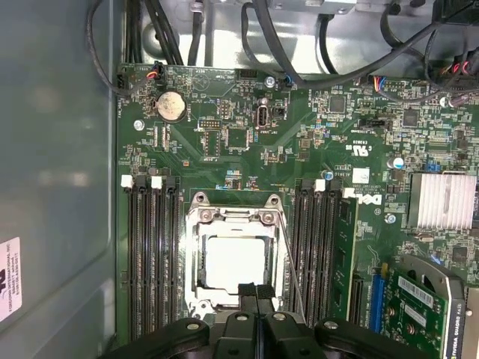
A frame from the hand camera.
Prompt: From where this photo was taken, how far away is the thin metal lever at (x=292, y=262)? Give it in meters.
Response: 0.230 meters

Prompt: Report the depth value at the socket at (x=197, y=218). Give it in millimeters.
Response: 223 millimeters

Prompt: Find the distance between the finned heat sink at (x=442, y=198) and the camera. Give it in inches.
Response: 8.8 inches

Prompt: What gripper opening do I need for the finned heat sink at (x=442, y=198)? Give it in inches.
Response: 1.9 inches

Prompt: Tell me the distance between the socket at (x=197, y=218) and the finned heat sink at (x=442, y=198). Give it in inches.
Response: 7.4 inches

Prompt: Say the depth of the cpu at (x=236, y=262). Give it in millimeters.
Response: 224 millimeters

